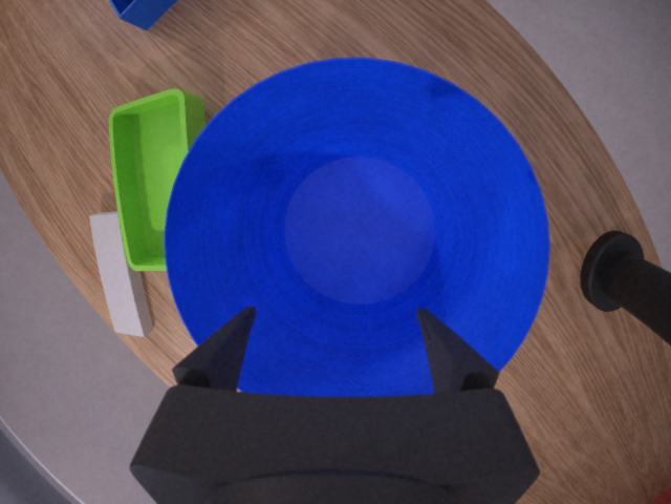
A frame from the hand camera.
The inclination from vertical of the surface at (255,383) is 12°.
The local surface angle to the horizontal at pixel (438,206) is 57°.
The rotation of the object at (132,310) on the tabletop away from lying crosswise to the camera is 88°.
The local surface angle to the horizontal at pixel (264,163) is 62°.
